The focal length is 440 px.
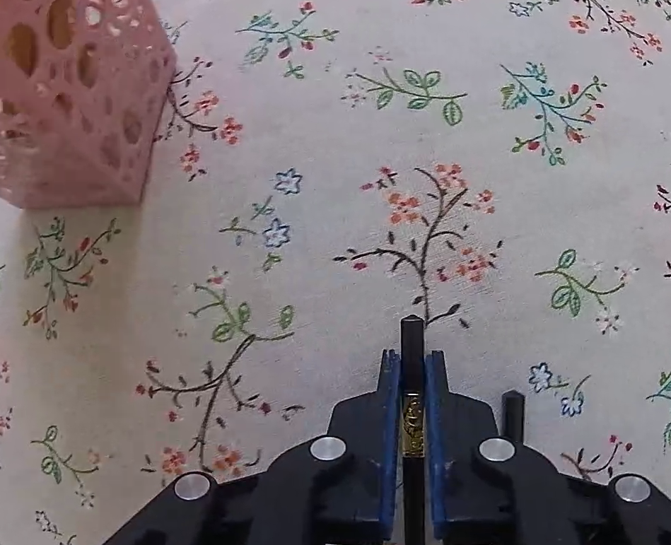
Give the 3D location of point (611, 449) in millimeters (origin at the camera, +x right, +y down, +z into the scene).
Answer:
(92, 63, 119)

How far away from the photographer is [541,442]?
12.2 centimetres

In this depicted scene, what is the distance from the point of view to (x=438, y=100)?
0.486 feet

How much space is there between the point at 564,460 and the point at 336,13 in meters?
0.192

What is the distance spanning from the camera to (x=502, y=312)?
0.432 feet

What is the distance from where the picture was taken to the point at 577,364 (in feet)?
0.415

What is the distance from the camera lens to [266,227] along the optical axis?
14.3 centimetres

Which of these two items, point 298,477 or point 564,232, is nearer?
point 298,477

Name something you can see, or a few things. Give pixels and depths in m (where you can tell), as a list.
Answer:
- worktop (487, 115): 0.146 m
- pink holder (42, 94)

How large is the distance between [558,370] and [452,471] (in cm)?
7.4

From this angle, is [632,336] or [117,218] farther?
[117,218]

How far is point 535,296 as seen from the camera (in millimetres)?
132

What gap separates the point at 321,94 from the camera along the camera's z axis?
0.152 meters

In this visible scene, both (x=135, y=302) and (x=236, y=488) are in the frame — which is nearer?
(x=236, y=488)

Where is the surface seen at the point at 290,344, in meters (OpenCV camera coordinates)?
(-0.014, 0.022, 0.135)

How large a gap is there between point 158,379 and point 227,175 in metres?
0.073

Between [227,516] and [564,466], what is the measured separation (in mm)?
109

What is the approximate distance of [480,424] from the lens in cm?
8.6
